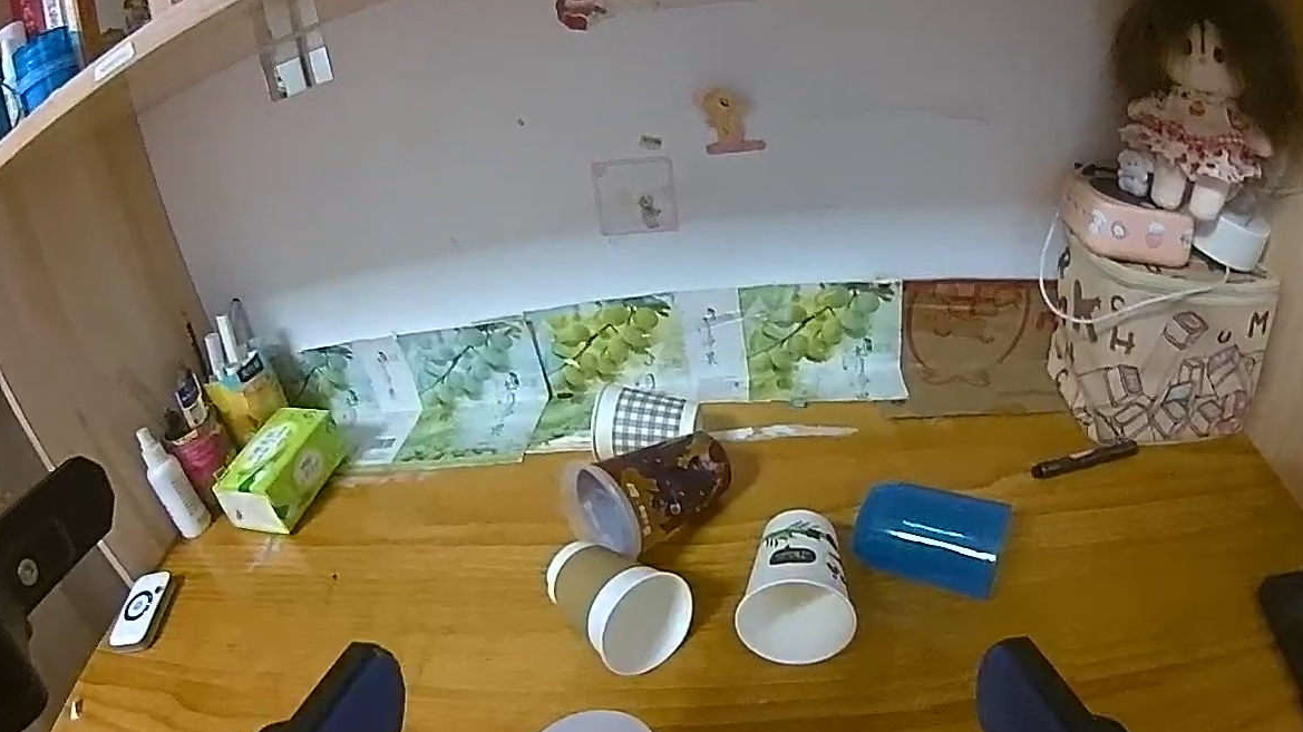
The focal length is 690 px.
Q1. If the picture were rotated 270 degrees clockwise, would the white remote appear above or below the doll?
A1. below

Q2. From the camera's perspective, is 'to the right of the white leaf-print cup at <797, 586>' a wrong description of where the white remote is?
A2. yes

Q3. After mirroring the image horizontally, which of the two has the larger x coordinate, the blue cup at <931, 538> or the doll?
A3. the blue cup

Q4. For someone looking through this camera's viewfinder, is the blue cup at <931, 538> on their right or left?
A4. right

